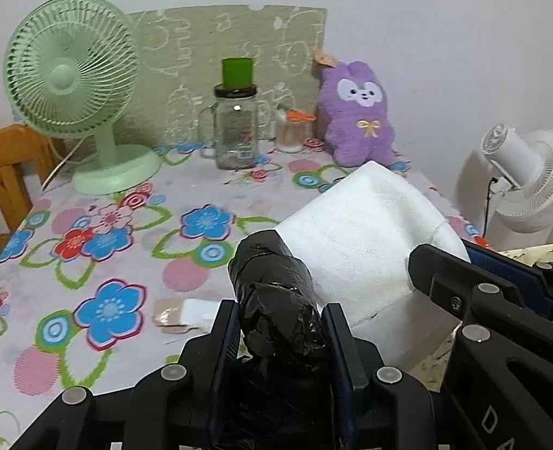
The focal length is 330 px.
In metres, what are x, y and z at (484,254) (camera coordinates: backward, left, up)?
(-0.112, -0.082, -0.012)

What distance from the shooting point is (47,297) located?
0.313 meters

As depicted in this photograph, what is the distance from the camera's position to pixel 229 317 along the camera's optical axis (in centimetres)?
10.0

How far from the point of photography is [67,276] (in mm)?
342

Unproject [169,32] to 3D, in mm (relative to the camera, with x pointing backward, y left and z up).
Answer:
(-532, 203, 364)

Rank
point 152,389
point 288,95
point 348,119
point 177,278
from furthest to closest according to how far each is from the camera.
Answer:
1. point 288,95
2. point 348,119
3. point 177,278
4. point 152,389

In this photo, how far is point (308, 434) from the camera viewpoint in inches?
3.12

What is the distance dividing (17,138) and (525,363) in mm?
799

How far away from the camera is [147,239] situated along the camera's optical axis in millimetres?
408

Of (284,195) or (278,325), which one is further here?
(284,195)

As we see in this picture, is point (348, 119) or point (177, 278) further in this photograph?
point (348, 119)

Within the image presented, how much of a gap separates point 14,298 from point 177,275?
21.6cm

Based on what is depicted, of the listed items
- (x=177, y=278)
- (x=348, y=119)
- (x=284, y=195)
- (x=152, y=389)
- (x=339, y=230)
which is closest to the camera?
(x=152, y=389)

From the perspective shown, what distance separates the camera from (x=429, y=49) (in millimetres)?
621

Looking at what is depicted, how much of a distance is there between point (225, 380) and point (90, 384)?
242 mm

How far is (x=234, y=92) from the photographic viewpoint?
0.491 m

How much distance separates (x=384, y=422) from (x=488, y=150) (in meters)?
0.794

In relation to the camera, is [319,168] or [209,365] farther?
[319,168]

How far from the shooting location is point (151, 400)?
0.062 m

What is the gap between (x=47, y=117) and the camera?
1.225ft

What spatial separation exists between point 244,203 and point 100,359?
0.293 m

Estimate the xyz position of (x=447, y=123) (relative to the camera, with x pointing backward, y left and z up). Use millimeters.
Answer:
(-737, -434, 257)

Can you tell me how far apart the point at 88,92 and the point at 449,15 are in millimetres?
743
